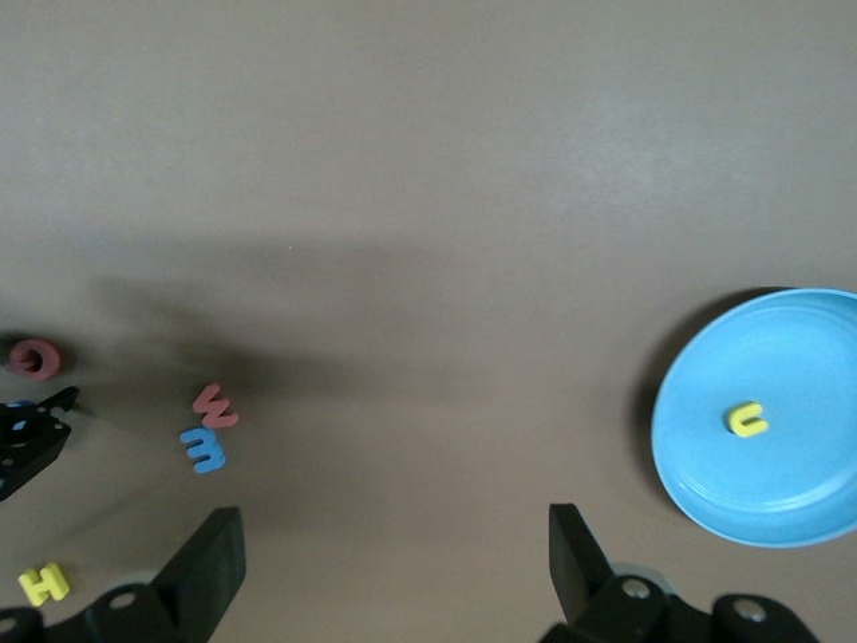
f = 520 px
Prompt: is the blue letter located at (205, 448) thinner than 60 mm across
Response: Yep

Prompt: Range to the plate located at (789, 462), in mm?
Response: 393 mm

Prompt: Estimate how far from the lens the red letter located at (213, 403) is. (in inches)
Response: 15.6 in

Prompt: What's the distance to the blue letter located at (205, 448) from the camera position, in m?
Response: 0.406 m

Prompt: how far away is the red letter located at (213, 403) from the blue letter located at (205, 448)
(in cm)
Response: 3.8 cm

